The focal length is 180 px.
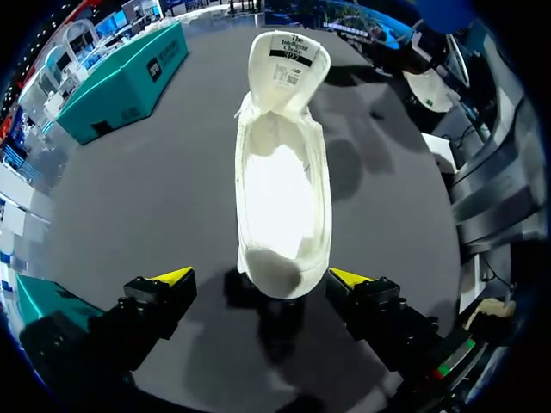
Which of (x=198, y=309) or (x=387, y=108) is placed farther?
(x=387, y=108)

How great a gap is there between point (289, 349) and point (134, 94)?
495 mm

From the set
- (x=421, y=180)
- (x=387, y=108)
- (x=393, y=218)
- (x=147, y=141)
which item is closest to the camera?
(x=393, y=218)

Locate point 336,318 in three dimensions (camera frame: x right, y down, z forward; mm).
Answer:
(81, 138, 181)

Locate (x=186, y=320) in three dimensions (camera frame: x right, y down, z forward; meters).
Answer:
(-0.105, 0.145, 0.179)

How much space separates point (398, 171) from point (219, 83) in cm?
40.1

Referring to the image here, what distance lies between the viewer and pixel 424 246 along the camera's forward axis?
0.674 ft

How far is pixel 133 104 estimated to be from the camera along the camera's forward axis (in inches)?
10.02

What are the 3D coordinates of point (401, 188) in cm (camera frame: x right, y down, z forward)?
(21.4, -2.9, 23.9)

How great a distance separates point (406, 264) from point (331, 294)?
196mm

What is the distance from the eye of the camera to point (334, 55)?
400 mm

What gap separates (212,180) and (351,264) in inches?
8.50

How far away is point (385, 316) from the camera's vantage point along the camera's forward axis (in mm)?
51

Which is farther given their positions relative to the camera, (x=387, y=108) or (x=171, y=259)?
(x=387, y=108)

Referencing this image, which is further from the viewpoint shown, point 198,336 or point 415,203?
point 415,203

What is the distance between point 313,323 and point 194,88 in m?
0.490

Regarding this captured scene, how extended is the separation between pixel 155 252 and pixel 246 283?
0.434 ft

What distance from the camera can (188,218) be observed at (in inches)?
8.85

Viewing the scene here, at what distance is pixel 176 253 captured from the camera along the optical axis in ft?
0.685

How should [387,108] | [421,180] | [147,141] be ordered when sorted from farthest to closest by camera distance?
[387,108] > [147,141] > [421,180]

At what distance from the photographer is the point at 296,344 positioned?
0.171 meters

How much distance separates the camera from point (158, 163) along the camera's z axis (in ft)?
0.838

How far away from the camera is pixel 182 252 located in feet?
0.688
